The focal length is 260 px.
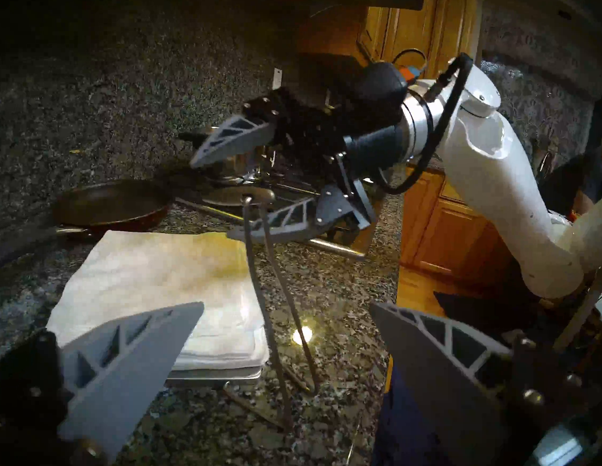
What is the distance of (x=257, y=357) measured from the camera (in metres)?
0.200

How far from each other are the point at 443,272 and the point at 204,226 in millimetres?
2001

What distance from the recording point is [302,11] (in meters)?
1.041

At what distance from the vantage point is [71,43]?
1.125ft

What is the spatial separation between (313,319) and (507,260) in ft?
6.895

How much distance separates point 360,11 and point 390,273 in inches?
47.46

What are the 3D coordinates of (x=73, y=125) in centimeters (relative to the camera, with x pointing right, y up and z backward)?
(-43.7, 21.1, -41.0)

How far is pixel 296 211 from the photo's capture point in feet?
0.651

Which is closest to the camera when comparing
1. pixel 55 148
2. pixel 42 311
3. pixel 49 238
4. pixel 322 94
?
pixel 42 311

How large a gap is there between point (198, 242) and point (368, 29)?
4.427ft

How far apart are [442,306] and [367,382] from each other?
1780mm

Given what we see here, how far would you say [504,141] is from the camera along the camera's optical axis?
0.864 ft

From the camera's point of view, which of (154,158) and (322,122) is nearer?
(322,122)

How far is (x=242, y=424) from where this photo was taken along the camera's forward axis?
0.176m

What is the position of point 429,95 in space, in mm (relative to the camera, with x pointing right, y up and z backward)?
(121, 129, -230)

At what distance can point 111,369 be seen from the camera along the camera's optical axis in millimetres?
57

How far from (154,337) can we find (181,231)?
0.378m

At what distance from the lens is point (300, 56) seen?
1213mm

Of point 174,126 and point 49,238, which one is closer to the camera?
point 49,238

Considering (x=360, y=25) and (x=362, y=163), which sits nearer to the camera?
(x=362, y=163)

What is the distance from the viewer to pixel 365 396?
0.702 feet

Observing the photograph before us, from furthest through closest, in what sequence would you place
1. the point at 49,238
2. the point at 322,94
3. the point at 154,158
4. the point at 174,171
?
the point at 322,94 > the point at 174,171 > the point at 154,158 > the point at 49,238

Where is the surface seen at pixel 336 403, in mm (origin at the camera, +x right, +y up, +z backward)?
(31, -143, -204)
